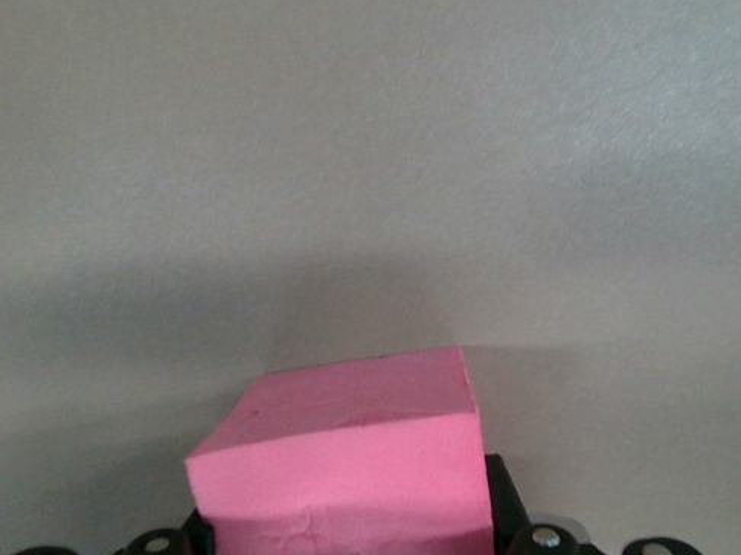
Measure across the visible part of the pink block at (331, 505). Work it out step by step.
True size ≈ 5.7 cm
Edges: (212, 523), (485, 482)
Size in the image = sqrt((485 - 212)^2 + (523 - 482)^2) = 276 px
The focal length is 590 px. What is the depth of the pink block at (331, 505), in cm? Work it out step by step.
Distance from the camera = focal length * true size / size in the image = 590 * 5.7 / 276 = 12.2 cm
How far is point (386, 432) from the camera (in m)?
0.11
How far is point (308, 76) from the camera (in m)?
0.17
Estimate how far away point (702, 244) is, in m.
0.16
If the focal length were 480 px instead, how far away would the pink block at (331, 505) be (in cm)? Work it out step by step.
Distance from the camera = focal length * true size / size in the image = 480 * 5.7 / 276 = 9.9 cm
